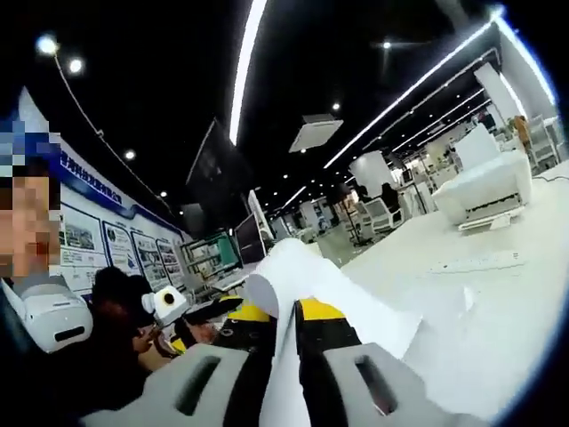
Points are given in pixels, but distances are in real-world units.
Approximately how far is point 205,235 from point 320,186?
14.454 feet

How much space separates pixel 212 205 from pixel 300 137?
103.48 inches

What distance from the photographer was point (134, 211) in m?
2.430

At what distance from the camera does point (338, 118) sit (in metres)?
3.349

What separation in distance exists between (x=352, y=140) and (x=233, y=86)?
363.8cm

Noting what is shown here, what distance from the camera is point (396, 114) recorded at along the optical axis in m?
3.823

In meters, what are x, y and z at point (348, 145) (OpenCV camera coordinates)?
(1.683, -1.868, 4.510)

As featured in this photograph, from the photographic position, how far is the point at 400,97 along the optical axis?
9.006 ft

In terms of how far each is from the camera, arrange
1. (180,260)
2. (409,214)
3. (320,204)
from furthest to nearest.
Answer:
1. (320,204)
2. (180,260)
3. (409,214)

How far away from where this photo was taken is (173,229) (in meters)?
4.675

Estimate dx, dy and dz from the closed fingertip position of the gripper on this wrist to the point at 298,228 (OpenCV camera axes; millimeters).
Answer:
(361, 294, 5240)

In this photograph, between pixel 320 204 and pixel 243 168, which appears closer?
pixel 243 168

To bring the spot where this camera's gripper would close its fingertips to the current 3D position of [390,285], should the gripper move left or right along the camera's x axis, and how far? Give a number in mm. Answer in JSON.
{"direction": "right", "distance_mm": 266}

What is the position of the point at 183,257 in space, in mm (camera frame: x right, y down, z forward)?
(-2811, 1148, 4548)

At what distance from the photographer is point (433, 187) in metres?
4.073

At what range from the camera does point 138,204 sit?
8.724ft

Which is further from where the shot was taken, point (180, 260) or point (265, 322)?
point (180, 260)

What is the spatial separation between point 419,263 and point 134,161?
11.484 ft

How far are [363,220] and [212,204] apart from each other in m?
3.317

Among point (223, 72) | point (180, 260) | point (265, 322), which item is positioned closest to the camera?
point (265, 322)

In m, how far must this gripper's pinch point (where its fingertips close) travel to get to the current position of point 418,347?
0.232

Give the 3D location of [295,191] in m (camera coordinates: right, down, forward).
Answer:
(0.324, -0.766, 5.870)

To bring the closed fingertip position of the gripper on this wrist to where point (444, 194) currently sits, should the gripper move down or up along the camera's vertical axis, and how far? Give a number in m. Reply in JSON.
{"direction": "up", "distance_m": 0.129}

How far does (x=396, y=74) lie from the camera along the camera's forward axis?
225.7cm

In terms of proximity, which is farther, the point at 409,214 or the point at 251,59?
the point at 409,214

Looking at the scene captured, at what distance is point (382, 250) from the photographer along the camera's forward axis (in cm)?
72.8

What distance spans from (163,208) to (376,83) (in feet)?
18.070
